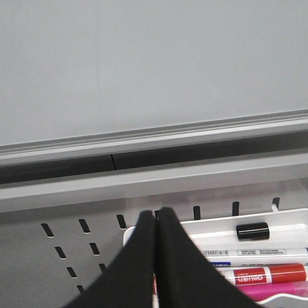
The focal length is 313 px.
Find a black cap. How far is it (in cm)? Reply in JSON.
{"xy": [253, 232], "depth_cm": 32.0}
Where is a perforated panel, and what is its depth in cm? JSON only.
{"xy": [29, 243], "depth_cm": 35.4}
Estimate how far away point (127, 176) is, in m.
0.288
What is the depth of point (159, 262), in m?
0.093
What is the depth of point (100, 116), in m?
0.247
